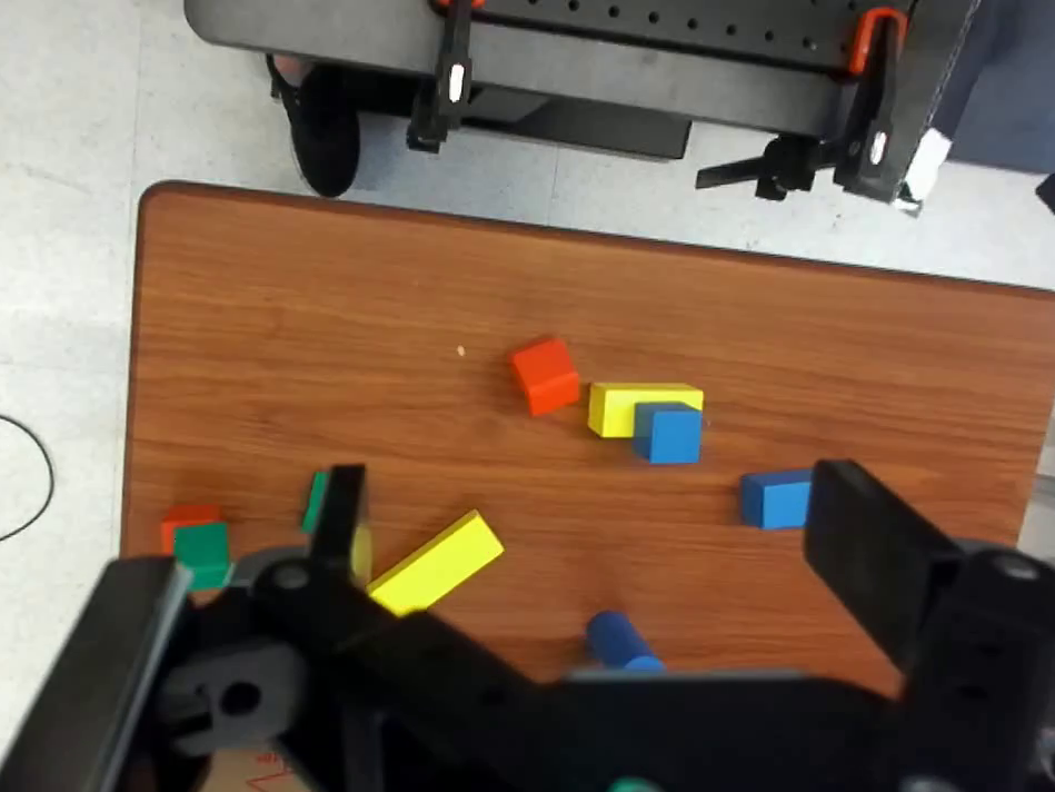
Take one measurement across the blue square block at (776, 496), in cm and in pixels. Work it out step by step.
Actual size ≈ 3.5 cm
Edges: (776, 473), (776, 528)
Apparent size = 528 − 473 = 55 px
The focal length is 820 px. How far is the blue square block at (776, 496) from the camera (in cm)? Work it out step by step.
Distance = focal length × actual size ÷ apparent size = 820 × 3.5 ÷ 55 = 52.2 cm
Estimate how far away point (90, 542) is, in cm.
125.7
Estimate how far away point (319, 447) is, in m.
0.50
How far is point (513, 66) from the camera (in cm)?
51.7
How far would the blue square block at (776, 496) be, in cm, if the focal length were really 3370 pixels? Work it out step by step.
Distance = focal length × actual size ÷ apparent size = 3370 × 3.5 ÷ 55 = 214.5 cm
